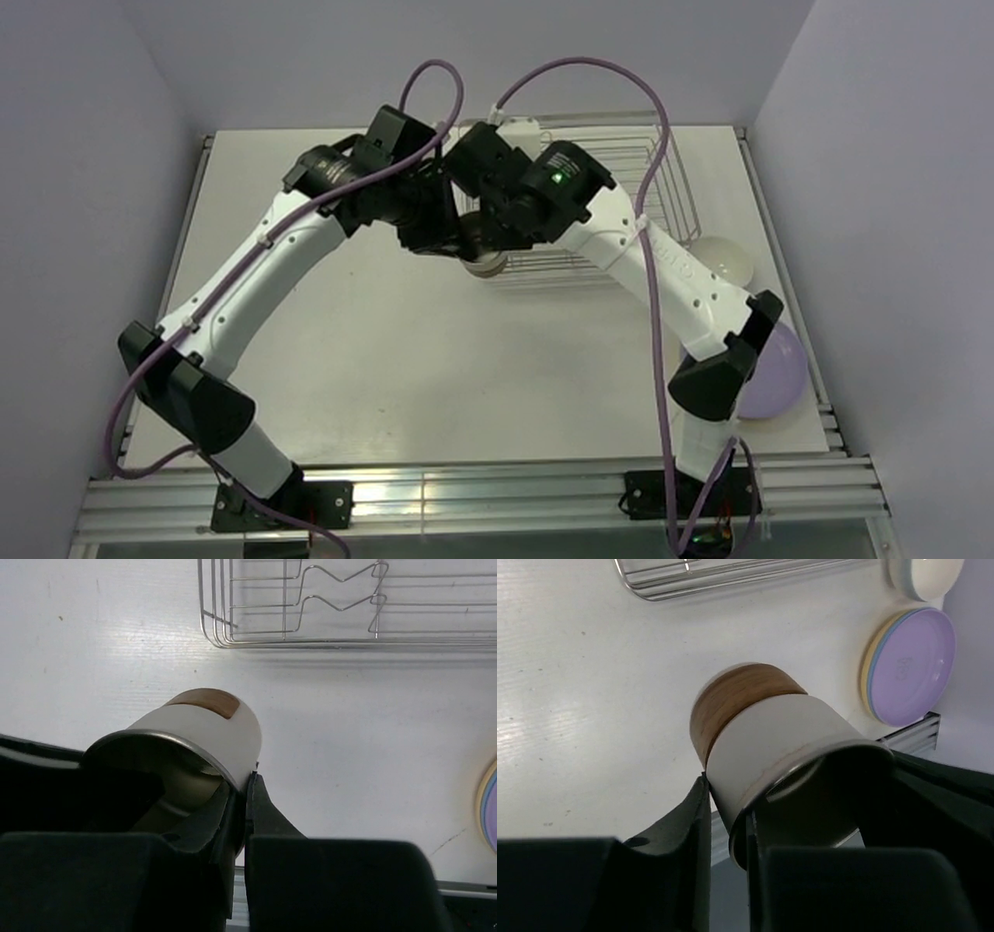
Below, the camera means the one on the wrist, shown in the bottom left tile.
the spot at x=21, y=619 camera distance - 40.1 centimetres.
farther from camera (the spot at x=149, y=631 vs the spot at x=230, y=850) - The spot at x=149, y=631.
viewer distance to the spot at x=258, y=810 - 9.6 centimetres.
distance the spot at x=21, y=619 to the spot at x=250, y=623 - 30.5 centimetres.
